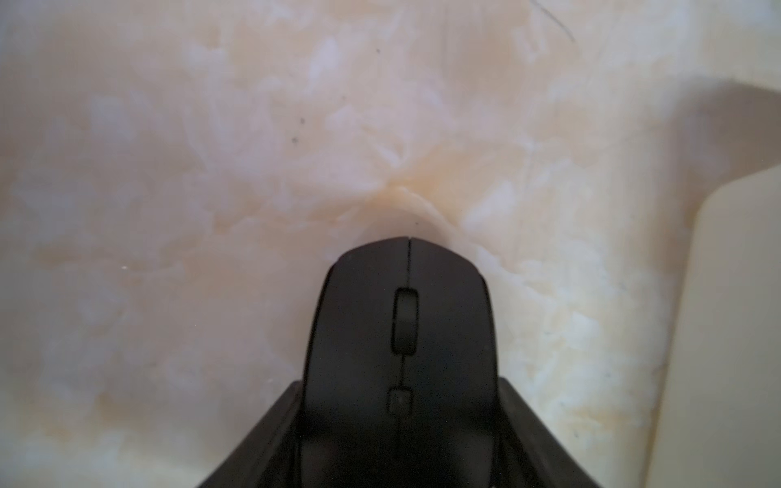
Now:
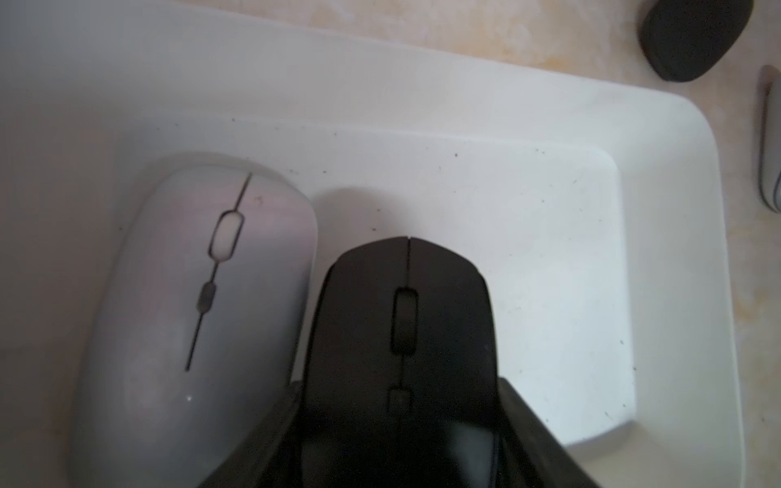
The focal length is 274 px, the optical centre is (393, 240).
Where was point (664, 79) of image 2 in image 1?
out of view
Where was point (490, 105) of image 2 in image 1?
out of view
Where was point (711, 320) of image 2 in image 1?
out of view
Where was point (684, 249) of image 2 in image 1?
out of view
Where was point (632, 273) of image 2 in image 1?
out of view
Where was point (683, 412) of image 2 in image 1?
out of view
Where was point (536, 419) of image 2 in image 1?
on the gripper
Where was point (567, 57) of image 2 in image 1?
out of view
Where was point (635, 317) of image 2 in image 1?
out of view
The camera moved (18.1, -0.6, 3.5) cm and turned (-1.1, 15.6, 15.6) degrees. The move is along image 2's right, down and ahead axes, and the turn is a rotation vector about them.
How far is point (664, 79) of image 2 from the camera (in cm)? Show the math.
Same point in image 1: out of view, so can't triangulate
Depth ≈ 18.8 cm
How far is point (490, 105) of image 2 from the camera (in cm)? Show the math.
Same point in image 1: out of view, so can't triangulate
Depth ≈ 12.6 cm
